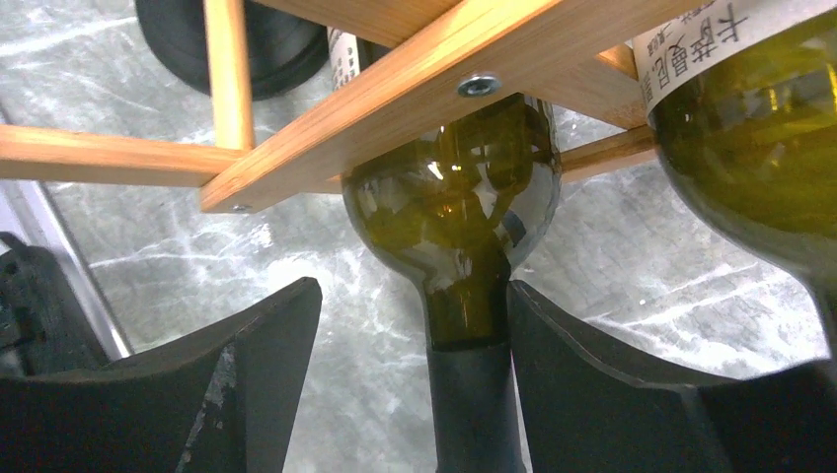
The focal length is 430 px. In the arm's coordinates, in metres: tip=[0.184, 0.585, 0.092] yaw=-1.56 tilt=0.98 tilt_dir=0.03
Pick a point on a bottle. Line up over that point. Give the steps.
Bottle: pixel (736, 63)
Spot straight below the gripper: (409, 288)
Offset right in the picture ≈ 0.060 m
Offset up in the picture ≈ 0.037 m
Picture right, in the arm's axes = (cos(yaw), sin(yaw)) = (cos(-1.56), sin(-1.56)) = (0.011, -1.000)
Picture up, in the arm's axes = (-sin(yaw), cos(yaw)) = (1.000, 0.011)
Move = offset right · picture right + offset up · picture up = 0.060 · (0.011, -1.000) + 0.037 · (1.000, 0.011) = (0.038, -0.060) m
New position = tip + move = (0.184, 0.585) + (0.038, -0.060) = (0.222, 0.525) m
Distance to move = √(0.038² + (-0.060)²) = 0.071 m
Lined up before moving (within 0.02 m)? 0.071 ≥ 0.02, so no
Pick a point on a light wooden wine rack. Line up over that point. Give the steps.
Light wooden wine rack: pixel (536, 41)
Spot straight below the gripper: (409, 288)
Offset right in the picture ≈ 0.025 m
Offset up in the picture ≈ 0.037 m
Picture right, in the arm's axes = (cos(yaw), sin(yaw)) = (cos(-1.56), sin(-1.56)) = (0.011, -1.000)
Picture up, in the arm's axes = (-sin(yaw), cos(yaw)) = (1.000, 0.011)
Move = offset right · picture right + offset up · picture up = 0.025 · (0.011, -1.000) + 0.037 · (1.000, 0.011) = (0.037, -0.025) m
New position = tip + move = (0.184, 0.585) + (0.037, -0.025) = (0.221, 0.560) m
Distance to move = √(0.037² + (-0.025)²) = 0.045 m
Lined up before moving (within 0.02 m)? 0.045 ≥ 0.02, so no
